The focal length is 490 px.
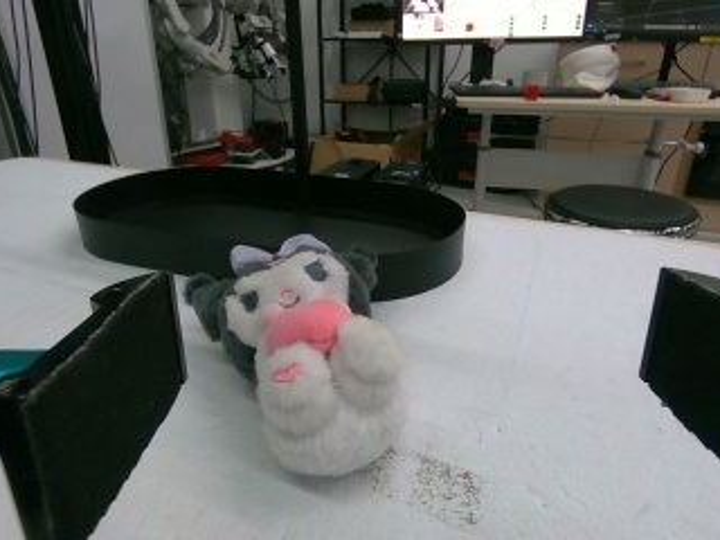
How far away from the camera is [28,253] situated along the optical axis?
0.347 m

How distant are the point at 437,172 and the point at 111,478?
2.896 m

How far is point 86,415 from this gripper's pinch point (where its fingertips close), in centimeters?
6.8

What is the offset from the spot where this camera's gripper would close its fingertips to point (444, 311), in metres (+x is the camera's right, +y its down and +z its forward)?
(0.038, 0.017, 0.159)

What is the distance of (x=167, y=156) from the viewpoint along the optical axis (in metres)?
2.736

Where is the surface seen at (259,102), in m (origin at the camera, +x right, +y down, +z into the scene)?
(-0.721, -1.211, 3.521)

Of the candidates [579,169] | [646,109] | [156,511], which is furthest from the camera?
[579,169]

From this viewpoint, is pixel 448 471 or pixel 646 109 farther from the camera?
pixel 646 109

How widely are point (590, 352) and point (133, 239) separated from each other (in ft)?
0.901

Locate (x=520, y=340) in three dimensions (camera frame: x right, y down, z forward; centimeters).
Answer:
(8.0, 3.5, 24.3)

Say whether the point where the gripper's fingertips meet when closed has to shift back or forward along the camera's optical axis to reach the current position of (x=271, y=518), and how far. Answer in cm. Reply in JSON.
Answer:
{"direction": "forward", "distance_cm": 4.0}

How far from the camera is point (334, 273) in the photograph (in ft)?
0.632

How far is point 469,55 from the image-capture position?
2.916 metres

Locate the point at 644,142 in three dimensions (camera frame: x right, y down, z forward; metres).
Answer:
(1.148, -0.514, 1.958)

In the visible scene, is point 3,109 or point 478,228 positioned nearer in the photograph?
point 478,228

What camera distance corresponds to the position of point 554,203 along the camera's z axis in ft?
3.712

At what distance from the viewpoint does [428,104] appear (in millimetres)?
2911

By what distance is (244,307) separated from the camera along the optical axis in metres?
0.186

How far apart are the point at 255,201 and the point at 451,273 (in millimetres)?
218

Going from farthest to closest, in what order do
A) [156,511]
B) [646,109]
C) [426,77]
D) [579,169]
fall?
[426,77]
[579,169]
[646,109]
[156,511]

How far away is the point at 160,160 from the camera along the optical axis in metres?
2.680

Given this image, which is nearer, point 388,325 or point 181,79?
point 388,325

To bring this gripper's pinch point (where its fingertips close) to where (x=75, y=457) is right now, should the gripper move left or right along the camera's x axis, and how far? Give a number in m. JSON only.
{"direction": "left", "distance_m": 0.043}

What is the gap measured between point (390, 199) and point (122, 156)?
2.436 m

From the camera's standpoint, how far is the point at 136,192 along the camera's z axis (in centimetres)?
43.0

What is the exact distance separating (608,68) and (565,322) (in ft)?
5.376

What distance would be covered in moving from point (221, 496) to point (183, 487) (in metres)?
0.014
